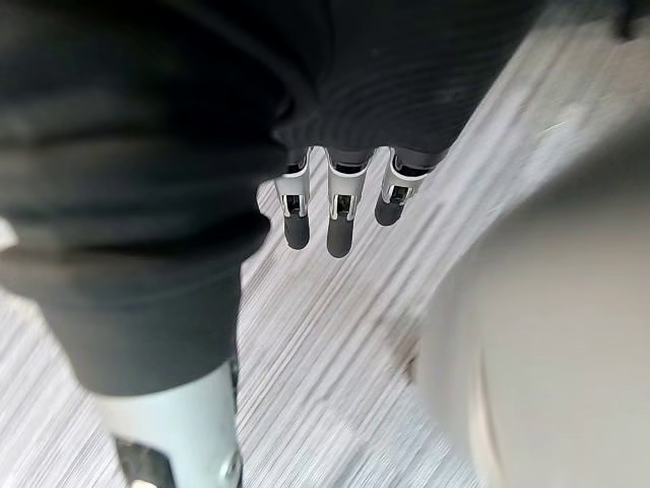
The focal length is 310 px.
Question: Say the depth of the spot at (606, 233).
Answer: approx. 174 mm

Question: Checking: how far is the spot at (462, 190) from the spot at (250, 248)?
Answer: approx. 609 mm

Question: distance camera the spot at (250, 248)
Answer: approx. 60 mm

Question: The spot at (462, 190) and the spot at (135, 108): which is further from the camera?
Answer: the spot at (462, 190)

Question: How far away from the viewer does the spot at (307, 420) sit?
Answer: approx. 575 mm

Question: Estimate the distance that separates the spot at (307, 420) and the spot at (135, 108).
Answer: approx. 630 mm

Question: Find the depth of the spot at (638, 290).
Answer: approx. 157 mm

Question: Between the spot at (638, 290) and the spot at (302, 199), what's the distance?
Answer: approx. 180 mm

